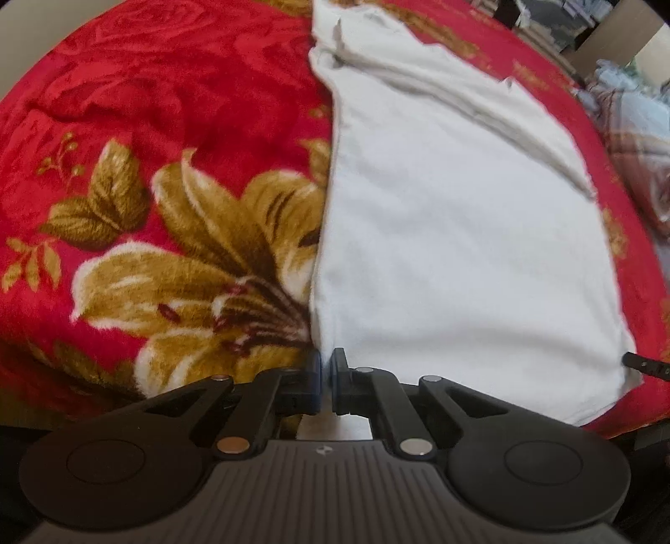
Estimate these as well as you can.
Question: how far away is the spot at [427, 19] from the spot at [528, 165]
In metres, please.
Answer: 0.478 metres

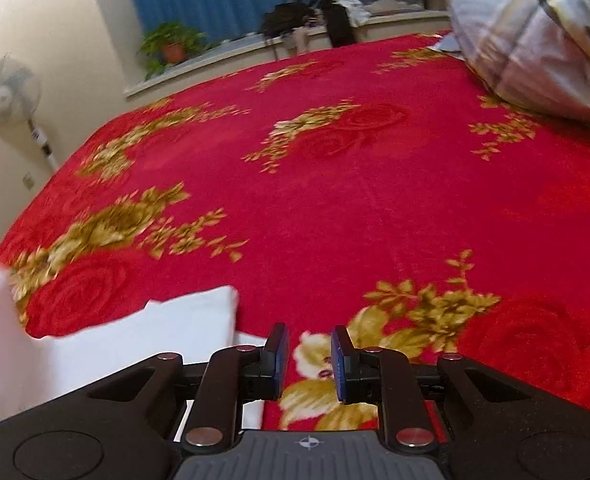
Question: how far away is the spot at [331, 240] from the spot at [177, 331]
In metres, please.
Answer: 0.199 metres

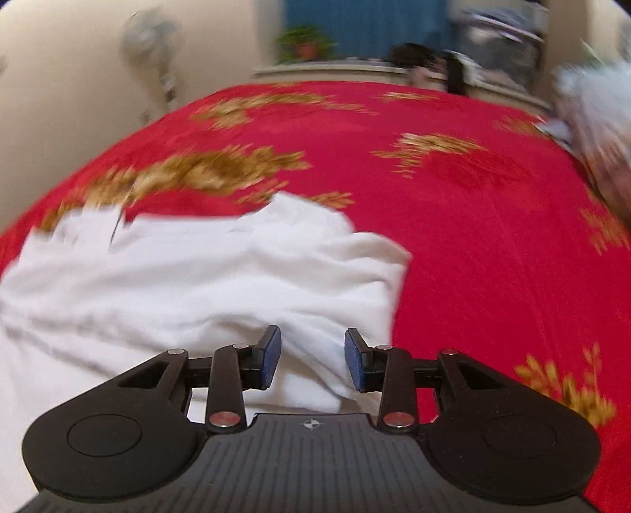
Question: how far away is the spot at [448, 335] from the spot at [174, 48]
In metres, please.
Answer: 1.988 metres

